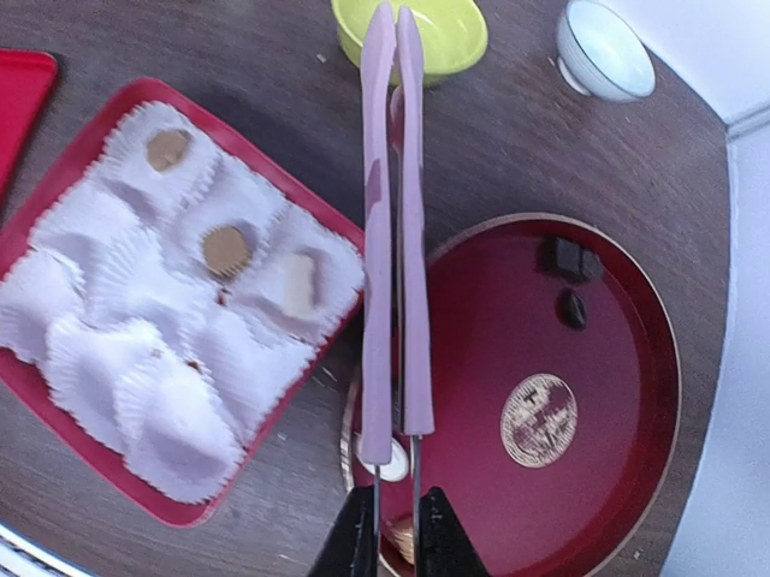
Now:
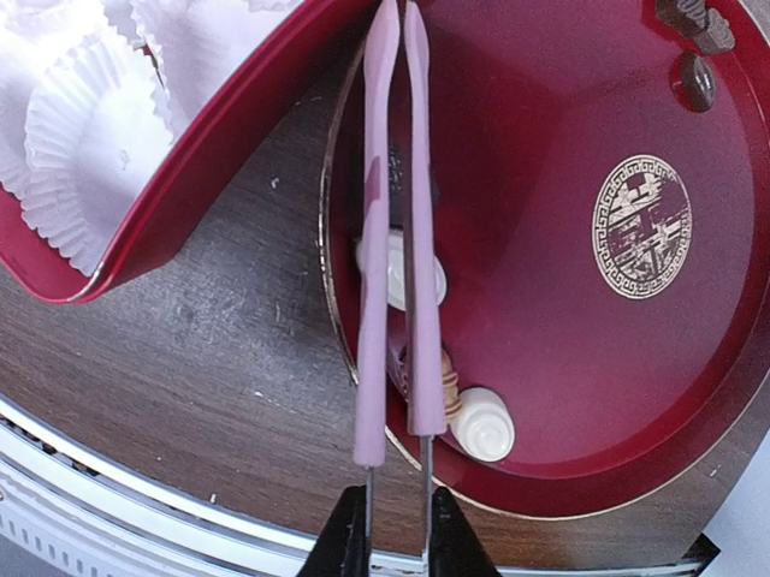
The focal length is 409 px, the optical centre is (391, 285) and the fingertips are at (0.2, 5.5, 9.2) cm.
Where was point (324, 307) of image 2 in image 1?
[320, 502]
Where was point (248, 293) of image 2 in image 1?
[271, 499]
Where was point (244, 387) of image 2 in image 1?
[274, 553]
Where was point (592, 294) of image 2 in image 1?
[504, 468]
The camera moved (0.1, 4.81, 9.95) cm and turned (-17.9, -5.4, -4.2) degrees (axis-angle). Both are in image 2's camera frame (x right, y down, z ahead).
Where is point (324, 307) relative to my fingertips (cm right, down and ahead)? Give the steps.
Same point in image 1: (320, 502)
Lens distortion: too large to triangulate
Depth ≈ 15.9 cm
Right of the camera = (x - centre x) × depth / focal length = (324 - 391) × 15.9 / 409 = -2.6 cm
Down from the camera = (y - centre y) × depth / focal length = (307 - 285) × 15.9 / 409 = 0.9 cm
From the fingertips = (right, down, depth) - fingertips = (-2.6, 0.9, 15.9) - (0.2, 5.5, 9.2) = (-2.8, -4.6, 6.7) cm
If I closed now, would that point be between the fingertips? no
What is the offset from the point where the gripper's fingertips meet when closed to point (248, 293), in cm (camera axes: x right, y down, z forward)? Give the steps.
Same point in image 1: (271, 499)
Lens distortion: too large to triangulate
Depth ≈ 15.3 cm
Right of the camera ≈ -5.6 cm
Down from the camera ≈ 0.3 cm
From the fingertips = (right, down, depth) - fingertips = (-5.6, 0.3, 15.3) - (0.2, 5.5, 9.2) = (-5.8, -5.2, 6.1) cm
If I closed now, would that point be between the fingertips? no
